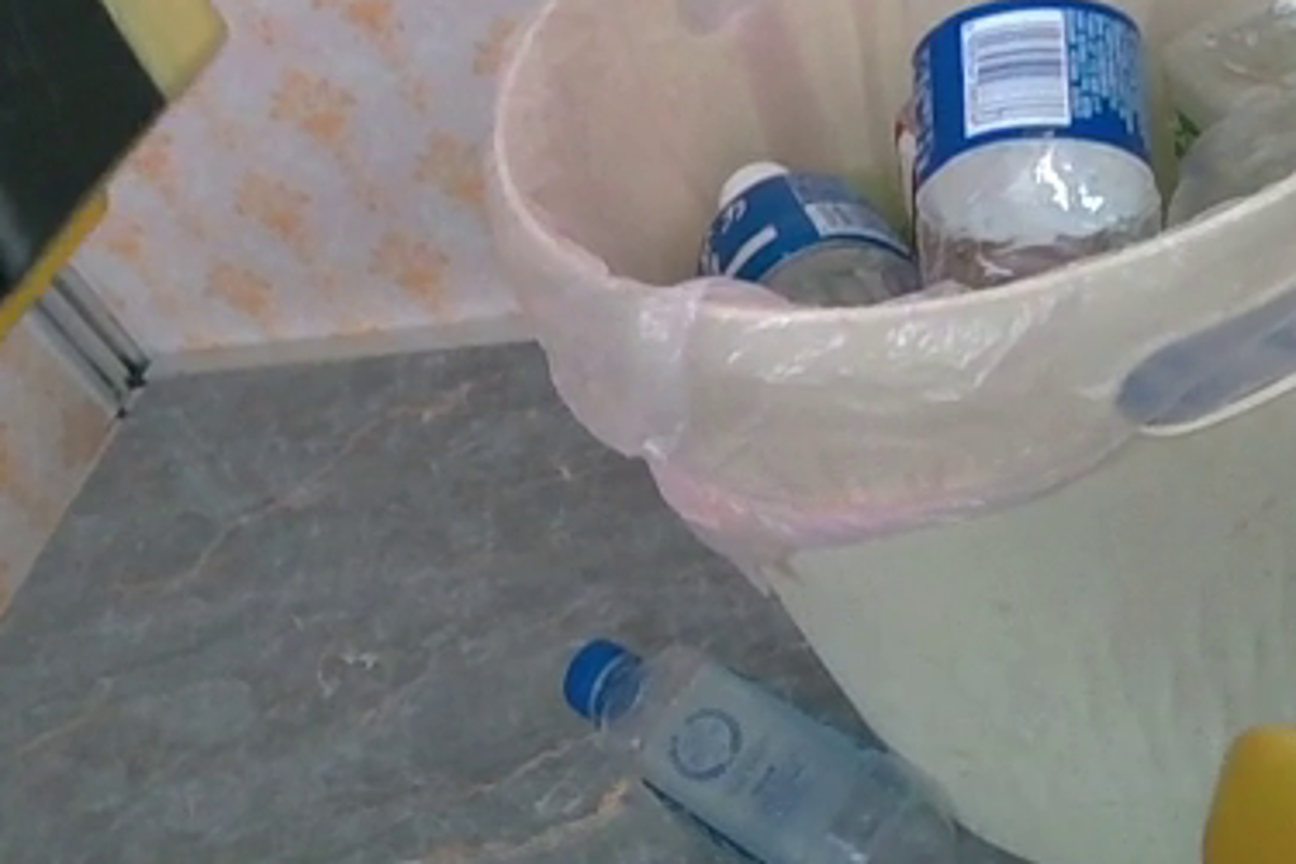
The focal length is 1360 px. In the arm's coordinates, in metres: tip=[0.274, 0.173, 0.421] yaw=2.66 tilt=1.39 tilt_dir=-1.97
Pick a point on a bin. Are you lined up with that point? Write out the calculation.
Bin: at (1104, 516)
Going straight down, the gripper lands: below the picture
Gap right in the picture ~ 0.056 m
Gap up in the picture ~ 0.154 m
Picture right, in the arm's axes = (cos(yaw), sin(yaw)) = (cos(2.66), sin(2.66)) = (-0.886, 0.463)
Picture up, in the arm's axes = (-sin(yaw), cos(yaw)) = (-0.463, -0.886)
Move = gap right * picture right + gap up * picture up = 0.056 * (-0.886, 0.463) + 0.154 * (-0.463, -0.886) = (-0.121, -0.111) m
New position = tip + move = (0.274, 0.173) + (-0.121, -0.111) = (0.153, 0.062) m
Length of the move = sqrt((-0.121)**2 + (-0.111)**2) = 0.164 m
Lined up (within 0.02 m)? 0.164 >= 0.02, so no
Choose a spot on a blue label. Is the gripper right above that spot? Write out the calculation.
Blue label: at (1035, 67)
Going straight down, the gripper lands: below the picture
Gap right in the picture ~ 0.079 m
Gap up in the picture ~ 0.237 m
Picture right, in the arm's axes = (cos(yaw), sin(yaw)) = (cos(2.66), sin(2.66)) = (-0.886, 0.463)
Picture up, in the arm's axes = (-sin(yaw), cos(yaw)) = (-0.463, -0.886)
Move = gap right * picture right + gap up * picture up = 0.079 * (-0.886, 0.463) + 0.237 * (-0.463, -0.886) = (-0.180, -0.173) m
New position = tip + move = (0.274, 0.173) + (-0.180, -0.173) = (0.094, 0.000) m
Length of the move = sqrt((-0.180)**2 + (-0.173)**2) = 0.250 m
Lined up (within 0.02 m)? 0.250 >= 0.02, so no
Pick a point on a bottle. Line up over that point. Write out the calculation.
Bottle: at (810, 810)
Going straight down, the gripper lands: below the picture
Gap right in the picture ~ -0.059 m
Gap up in the picture ~ 0.203 m
Picture right, in the arm's axes = (cos(yaw), sin(yaw)) = (cos(2.66), sin(2.66)) = (-0.886, 0.463)
Picture up, in the arm's axes = (-sin(yaw), cos(yaw)) = (-0.463, -0.886)
Move = gap right * picture right + gap up * picture up = -0.059 * (-0.886, 0.463) + 0.203 * (-0.463, -0.886) = (-0.042, -0.207) m
New position = tip + move = (0.274, 0.173) + (-0.042, -0.207) = (0.232, -0.034) m
Length of the move = sqrt((-0.042)**2 + (-0.207)**2) = 0.211 m
Lined up before moving (within 0.02 m)? 0.211 >= 0.02, so no
